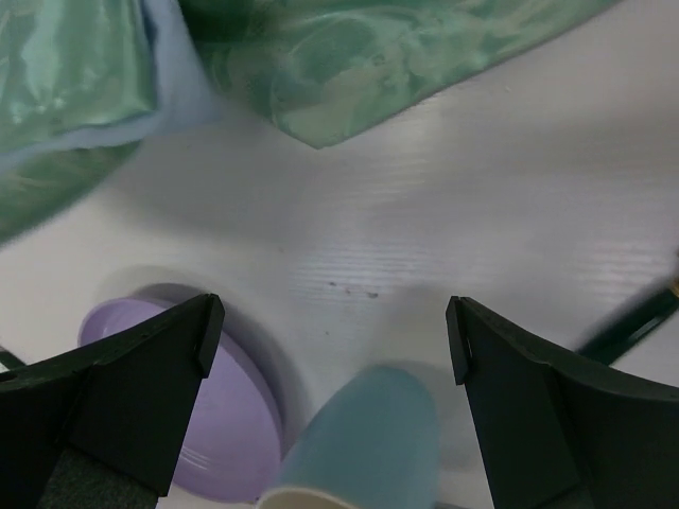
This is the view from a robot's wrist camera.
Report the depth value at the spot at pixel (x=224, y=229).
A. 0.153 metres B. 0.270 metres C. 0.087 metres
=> B
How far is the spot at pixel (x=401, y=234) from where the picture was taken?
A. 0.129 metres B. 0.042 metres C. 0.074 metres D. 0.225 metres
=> D
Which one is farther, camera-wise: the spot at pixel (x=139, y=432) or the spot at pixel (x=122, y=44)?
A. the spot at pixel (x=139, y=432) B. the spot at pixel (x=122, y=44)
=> B
